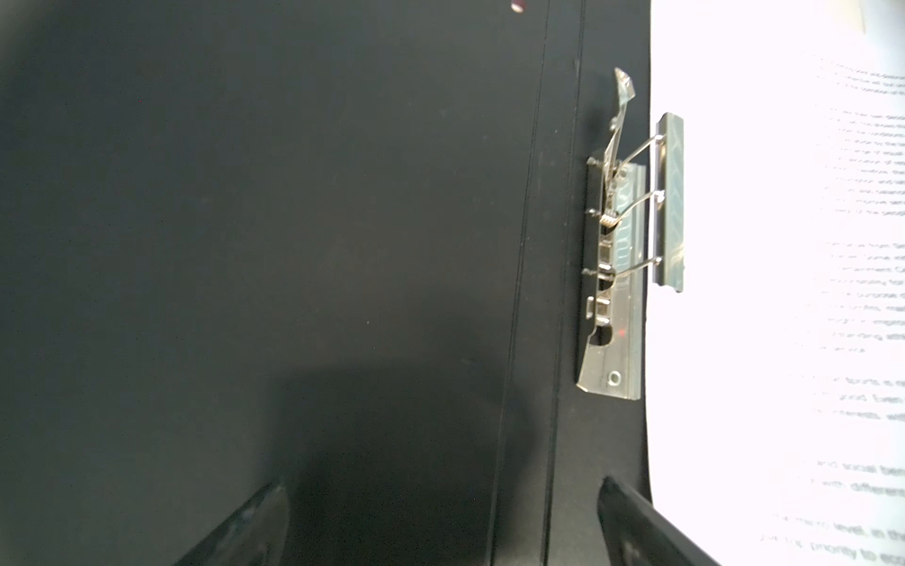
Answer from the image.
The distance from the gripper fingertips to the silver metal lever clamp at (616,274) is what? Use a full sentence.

The separation between the fingertips and the silver metal lever clamp at (616,274) measures 105 mm.

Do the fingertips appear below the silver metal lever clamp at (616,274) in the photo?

Yes.

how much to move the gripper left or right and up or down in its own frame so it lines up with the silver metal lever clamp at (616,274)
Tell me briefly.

You'd move 75 mm right and 40 mm up.

